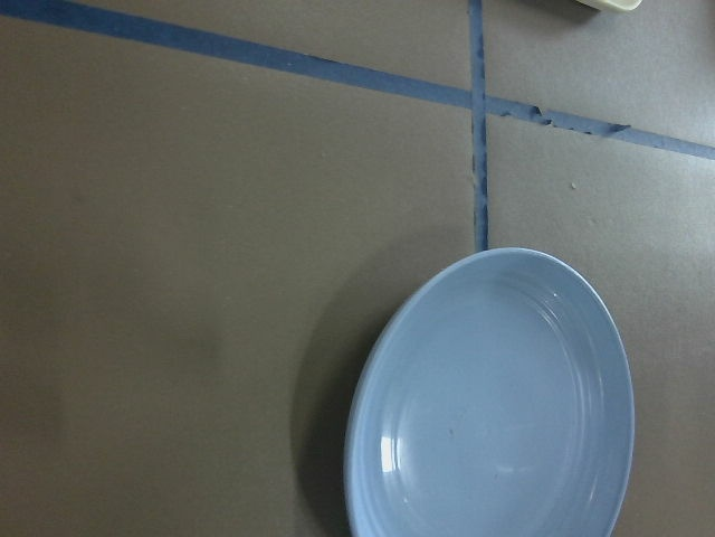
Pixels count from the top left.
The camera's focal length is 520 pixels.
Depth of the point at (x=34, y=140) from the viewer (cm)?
18.4 centimeters.
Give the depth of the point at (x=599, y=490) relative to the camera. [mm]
313 millimeters.
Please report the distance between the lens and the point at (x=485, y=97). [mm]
295 millimeters.
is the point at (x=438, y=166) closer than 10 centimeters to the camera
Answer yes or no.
No.
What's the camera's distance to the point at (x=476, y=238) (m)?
0.290 meters.
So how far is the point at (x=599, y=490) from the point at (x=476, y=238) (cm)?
17.2 centimeters.
